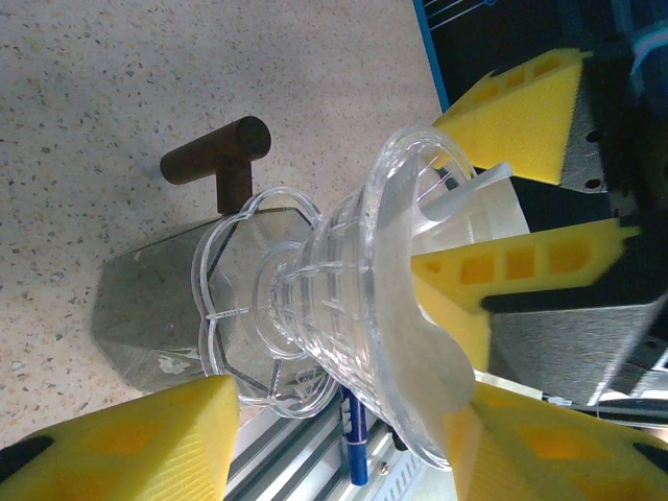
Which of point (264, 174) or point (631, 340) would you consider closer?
point (631, 340)

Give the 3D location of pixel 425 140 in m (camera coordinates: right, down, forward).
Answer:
(0.026, -0.032, 0.117)

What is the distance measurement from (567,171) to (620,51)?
49 mm

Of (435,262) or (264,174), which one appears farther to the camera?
(264,174)

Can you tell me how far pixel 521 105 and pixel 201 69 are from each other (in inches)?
8.43

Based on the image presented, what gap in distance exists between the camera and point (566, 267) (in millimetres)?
100

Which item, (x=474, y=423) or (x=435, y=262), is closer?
(x=474, y=423)

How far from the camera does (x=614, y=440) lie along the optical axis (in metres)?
0.063

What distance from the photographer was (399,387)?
0.091 m

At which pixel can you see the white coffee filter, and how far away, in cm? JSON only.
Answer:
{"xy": [423, 350], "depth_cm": 8.8}

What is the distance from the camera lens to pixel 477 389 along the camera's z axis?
0.267ft

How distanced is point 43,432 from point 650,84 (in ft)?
2.268

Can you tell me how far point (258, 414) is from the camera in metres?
0.274

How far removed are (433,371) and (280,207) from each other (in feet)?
0.368

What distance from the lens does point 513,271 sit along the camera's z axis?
0.108m

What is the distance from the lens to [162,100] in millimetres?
251

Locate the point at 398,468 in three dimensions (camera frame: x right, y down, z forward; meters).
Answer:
(0.061, 0.208, 0.385)

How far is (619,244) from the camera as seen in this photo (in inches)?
3.74
